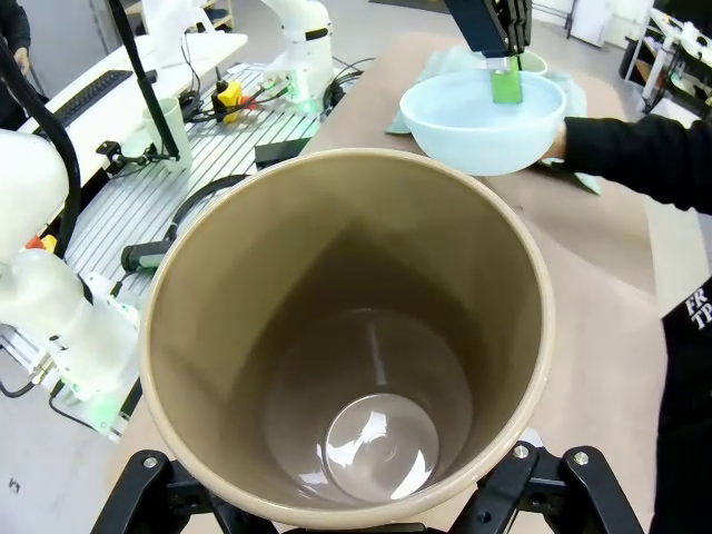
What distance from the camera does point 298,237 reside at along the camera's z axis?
12.5 centimetres

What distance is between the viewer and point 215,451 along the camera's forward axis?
8.3 cm

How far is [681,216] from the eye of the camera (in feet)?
5.650

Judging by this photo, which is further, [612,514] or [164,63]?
[164,63]

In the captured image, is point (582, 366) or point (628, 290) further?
point (628, 290)

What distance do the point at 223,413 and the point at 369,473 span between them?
0.069 m

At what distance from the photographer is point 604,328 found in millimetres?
452

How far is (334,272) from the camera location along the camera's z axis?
0.453 ft

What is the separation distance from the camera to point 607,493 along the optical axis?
0.072 metres

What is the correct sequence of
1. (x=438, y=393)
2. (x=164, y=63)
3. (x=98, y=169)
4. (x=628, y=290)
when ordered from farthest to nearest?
1. (x=164, y=63)
2. (x=98, y=169)
3. (x=628, y=290)
4. (x=438, y=393)

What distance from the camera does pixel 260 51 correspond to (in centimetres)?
264.8

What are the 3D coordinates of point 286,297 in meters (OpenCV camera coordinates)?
(-0.025, 0.007, 0.136)

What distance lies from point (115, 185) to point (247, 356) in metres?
0.918

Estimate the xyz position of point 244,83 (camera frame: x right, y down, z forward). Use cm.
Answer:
(-33.4, -55.2, 103.6)

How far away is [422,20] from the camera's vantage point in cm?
298.6

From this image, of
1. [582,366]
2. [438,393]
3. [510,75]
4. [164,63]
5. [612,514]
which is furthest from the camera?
[164,63]

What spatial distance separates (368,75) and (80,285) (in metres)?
0.677

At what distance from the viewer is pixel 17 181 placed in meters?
0.307

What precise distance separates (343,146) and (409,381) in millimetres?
552

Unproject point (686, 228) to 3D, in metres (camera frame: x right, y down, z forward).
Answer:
(1.770, -0.261, 1.674)

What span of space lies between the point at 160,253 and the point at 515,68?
2.034 feet

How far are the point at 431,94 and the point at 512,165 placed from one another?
0.319ft

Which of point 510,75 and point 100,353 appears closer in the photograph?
point 510,75
